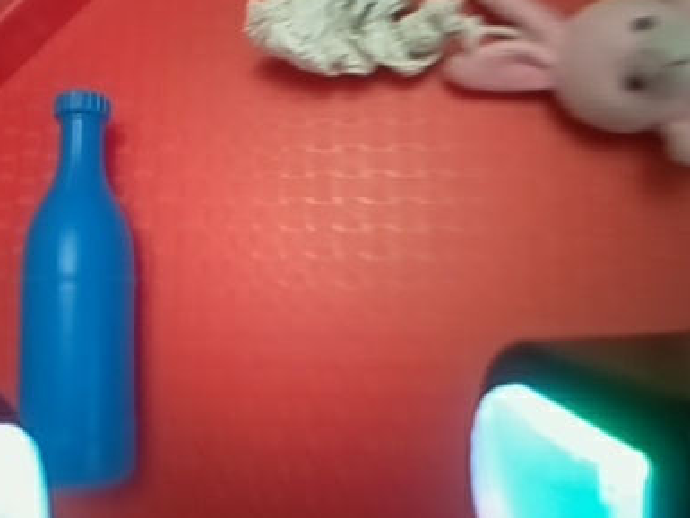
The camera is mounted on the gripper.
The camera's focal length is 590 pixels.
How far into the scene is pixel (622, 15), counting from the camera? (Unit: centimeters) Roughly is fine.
About 15 cm.

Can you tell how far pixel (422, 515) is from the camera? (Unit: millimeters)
The depth is 173 mm.

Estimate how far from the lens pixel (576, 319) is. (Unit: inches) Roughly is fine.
7 in.

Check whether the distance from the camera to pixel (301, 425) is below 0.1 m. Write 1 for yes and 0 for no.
0

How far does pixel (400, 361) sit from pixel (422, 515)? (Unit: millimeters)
About 43 mm.

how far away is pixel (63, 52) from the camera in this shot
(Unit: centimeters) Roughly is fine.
I'd estimate 18 cm.

